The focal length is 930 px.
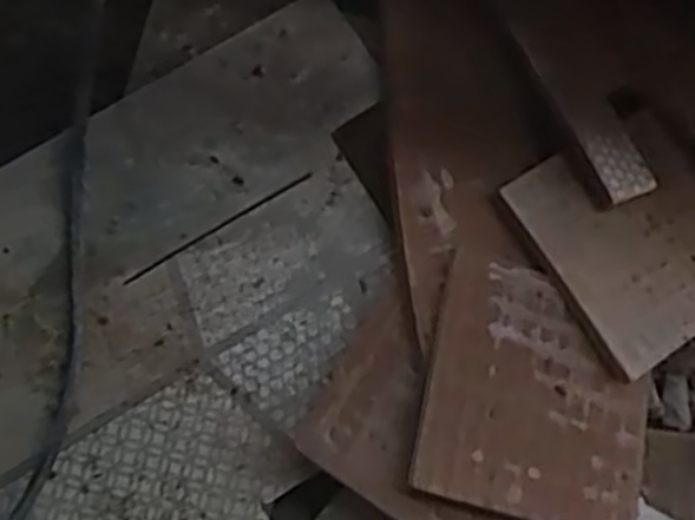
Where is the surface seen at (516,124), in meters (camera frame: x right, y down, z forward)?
(0.076, -0.061, 0.425)

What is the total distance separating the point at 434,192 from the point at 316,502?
14.3 cm

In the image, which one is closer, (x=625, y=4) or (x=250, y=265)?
(x=250, y=265)

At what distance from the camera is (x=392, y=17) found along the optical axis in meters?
0.426

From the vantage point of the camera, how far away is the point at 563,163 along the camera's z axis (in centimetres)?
42.1

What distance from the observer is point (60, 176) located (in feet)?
1.363

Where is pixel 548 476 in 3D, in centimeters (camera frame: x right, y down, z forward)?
(8.0, 8.7, 37.5)

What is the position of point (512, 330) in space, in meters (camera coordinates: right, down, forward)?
(0.068, 0.029, 0.390)

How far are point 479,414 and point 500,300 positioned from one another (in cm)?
5.0

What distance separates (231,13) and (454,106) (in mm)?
117

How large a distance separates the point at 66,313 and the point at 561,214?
21.9 cm

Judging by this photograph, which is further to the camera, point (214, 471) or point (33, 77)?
point (33, 77)

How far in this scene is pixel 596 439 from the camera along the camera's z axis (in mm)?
389

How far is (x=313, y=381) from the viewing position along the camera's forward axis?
39.8 cm

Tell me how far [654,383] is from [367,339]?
13.4cm

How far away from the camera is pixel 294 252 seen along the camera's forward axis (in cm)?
41.0

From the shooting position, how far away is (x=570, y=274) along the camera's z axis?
39.9 cm

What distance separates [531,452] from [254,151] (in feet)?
0.581

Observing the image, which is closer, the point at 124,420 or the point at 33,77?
the point at 124,420

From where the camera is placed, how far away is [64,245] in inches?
15.87

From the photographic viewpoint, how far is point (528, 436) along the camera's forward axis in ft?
1.237
